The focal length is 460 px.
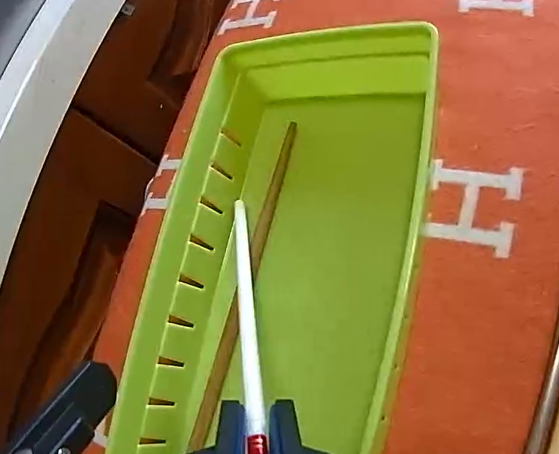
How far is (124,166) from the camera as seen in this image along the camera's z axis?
35.5 cm

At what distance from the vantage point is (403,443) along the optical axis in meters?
0.173

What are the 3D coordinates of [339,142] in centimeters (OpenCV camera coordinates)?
(3.2, -4.5, 24.0)

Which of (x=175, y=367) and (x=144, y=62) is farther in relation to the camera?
(x=144, y=62)

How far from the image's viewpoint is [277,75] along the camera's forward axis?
0.817 ft

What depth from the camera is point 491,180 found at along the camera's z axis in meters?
0.199

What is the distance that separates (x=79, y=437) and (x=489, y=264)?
0.173 meters

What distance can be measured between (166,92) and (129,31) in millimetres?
67

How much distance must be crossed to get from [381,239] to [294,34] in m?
0.112

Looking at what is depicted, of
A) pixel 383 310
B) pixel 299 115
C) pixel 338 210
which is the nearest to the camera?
pixel 383 310

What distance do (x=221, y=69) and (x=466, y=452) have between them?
8.70 inches

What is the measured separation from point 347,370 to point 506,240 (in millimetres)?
92

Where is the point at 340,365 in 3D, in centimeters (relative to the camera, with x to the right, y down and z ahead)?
(2.8, 6.1, 19.7)

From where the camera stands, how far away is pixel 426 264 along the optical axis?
198 mm

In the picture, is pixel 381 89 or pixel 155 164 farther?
pixel 155 164

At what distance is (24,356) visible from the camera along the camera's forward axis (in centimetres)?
28.5

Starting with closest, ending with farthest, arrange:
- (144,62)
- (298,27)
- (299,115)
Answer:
1. (299,115)
2. (298,27)
3. (144,62)

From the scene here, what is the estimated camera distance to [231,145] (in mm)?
247

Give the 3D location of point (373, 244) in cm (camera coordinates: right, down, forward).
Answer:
(4.4, 0.8, 21.1)

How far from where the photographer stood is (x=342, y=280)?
212 mm

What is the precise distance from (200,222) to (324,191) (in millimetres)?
64

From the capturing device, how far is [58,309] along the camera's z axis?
0.312 meters

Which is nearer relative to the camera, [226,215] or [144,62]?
[226,215]
